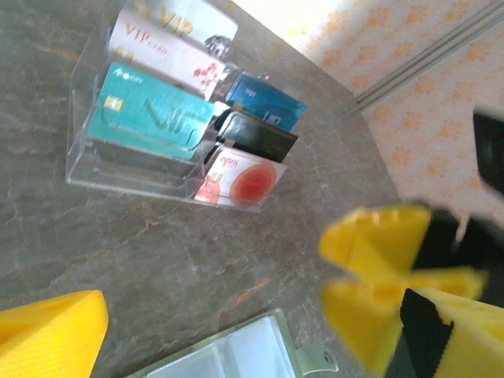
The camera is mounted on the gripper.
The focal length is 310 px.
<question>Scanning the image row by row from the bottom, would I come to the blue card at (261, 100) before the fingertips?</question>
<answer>No.</answer>
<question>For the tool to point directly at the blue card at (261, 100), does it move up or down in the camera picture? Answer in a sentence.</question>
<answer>Going by the hand-eye camera, the hand must shift toward the blue card at (261, 100) up.</answer>
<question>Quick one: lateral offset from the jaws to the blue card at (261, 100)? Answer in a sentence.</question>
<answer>Measured sideways from the fingers, the position of the blue card at (261, 100) is 0.8 cm to the right.</answer>
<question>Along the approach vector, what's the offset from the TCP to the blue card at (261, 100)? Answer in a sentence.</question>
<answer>The gripper's remaining advance to be level with the blue card at (261, 100) is 22.3 cm.</answer>
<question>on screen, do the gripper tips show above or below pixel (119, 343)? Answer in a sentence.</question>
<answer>The gripper tips appear above pixel (119, 343) in the frame.</answer>
